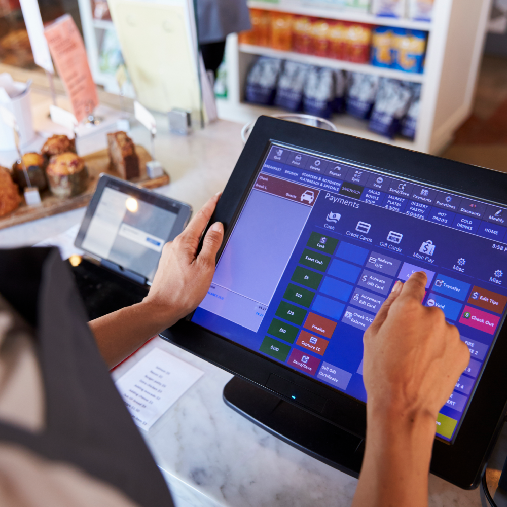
<question>Figure out whether the tablet computer at (130, 227) or the paper menu card at (72, 65) is nearer the camera.
1. the tablet computer
2. the paper menu card</question>
<answer>1.</answer>
<question>Figure out whether the spot at pixel (390, 416) or the monitor stand at (296, 426) is nearer the camera.
1. the spot at pixel (390, 416)
2. the monitor stand at (296, 426)</question>
<answer>1.</answer>
<question>What is the Euclidean distance between the monitor stand at (296, 426) and the paper menu card at (72, 65)?
1. 19.9 cm
2. 43.0 cm
3. 92.8 cm</question>
<answer>3.</answer>
<question>Please estimate how far the spot at pixel (390, 416) lies from the tablet computer at (130, 227).
1. 29.5 cm
2. 55.1 cm</question>
<answer>2.</answer>
<question>Please report the distance between the lens and the spot at pixel (307, 359).
1. 96.8 cm
2. 19.9 cm
3. 33.7 cm
4. 57.1 cm</question>
<answer>1.</answer>
<question>Give the depth of the spot at pixel (188, 237) relative to the camera.
1. 171.5 cm
2. 104.0 cm</question>
<answer>2.</answer>
